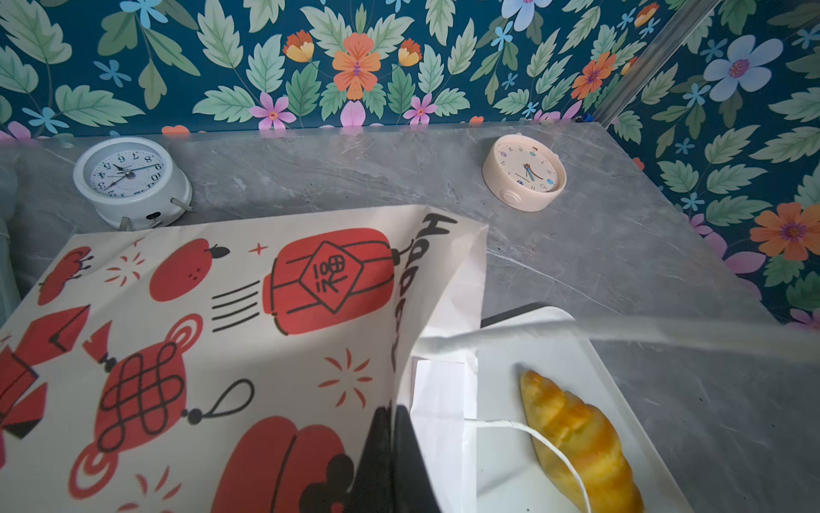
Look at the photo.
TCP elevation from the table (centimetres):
19.1
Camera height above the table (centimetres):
29.5
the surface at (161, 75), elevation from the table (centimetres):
5.6
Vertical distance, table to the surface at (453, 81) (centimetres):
5.6
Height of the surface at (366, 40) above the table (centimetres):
10.5
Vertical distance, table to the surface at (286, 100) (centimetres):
2.5
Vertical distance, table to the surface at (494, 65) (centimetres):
8.2
